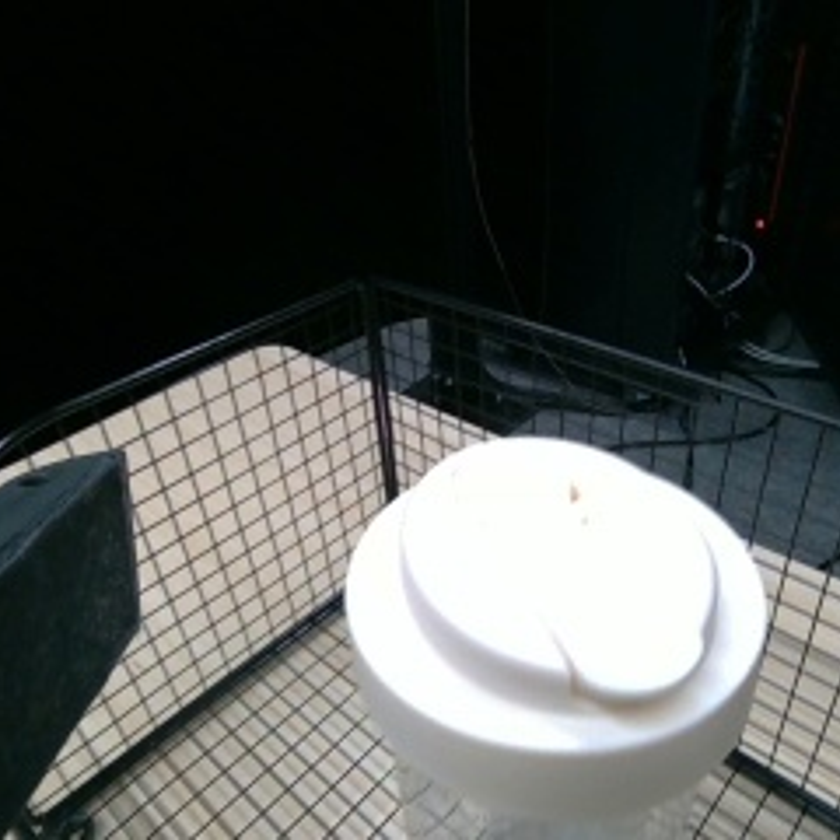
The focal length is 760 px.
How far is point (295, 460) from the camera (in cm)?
50.8
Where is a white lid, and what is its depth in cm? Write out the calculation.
Location: (558, 603)
Opposite edges: (349, 589), (754, 670)
Span in pixels = √((754 − 349)² + (670 − 589)²) = 413 px
Physical span ≈ 7.8 cm
Distance = focal length × physical span / span in pixels = 760 × 7.8 / 413 = 14.4 cm
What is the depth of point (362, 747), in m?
0.324
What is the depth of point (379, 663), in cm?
14.1
